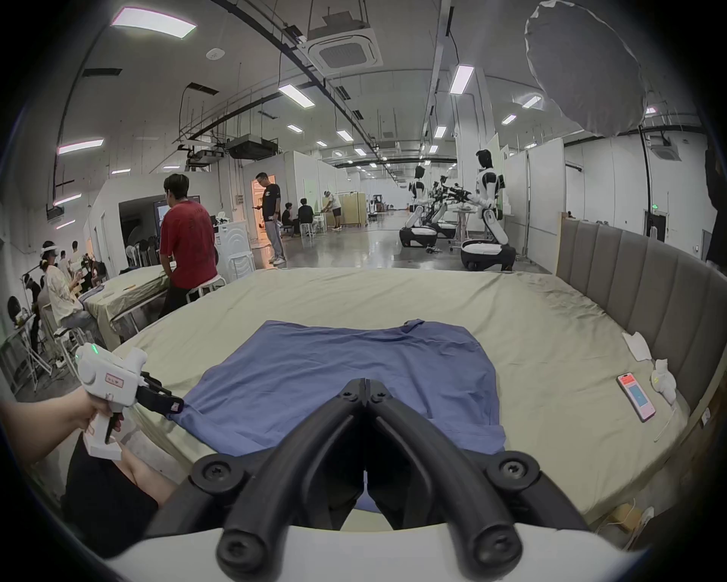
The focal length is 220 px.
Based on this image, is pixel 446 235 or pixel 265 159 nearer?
pixel 446 235

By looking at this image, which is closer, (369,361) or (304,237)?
(369,361)

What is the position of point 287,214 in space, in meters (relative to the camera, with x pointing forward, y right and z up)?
(6.743, -2.584, 2.607)

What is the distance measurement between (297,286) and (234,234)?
227.1 centimetres

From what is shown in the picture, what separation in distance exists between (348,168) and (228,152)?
4.465 meters

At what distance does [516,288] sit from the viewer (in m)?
0.837

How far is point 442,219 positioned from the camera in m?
5.210

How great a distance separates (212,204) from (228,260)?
600.3 cm

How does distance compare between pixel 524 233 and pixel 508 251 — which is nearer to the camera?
pixel 508 251

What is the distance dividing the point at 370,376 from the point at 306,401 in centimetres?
14.7

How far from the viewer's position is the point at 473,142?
15.085ft

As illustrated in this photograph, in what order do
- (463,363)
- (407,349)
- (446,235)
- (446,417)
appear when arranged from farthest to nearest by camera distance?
(446,235)
(407,349)
(463,363)
(446,417)

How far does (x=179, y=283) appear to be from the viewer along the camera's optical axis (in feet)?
3.919

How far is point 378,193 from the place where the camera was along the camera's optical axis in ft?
24.562

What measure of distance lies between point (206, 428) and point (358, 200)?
7.738m

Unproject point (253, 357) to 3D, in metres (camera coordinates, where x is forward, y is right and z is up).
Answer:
(0.512, -0.295, -0.177)

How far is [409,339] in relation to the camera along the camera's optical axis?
549 mm

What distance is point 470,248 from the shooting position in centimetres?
251.3

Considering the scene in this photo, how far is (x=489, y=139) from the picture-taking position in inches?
172.23

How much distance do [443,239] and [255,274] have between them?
4384 millimetres

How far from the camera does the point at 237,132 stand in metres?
5.493

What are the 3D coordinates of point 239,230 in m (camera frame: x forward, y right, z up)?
(2.700, -1.774, 0.870)

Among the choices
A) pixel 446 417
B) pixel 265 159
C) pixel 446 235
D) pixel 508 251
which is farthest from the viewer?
pixel 265 159
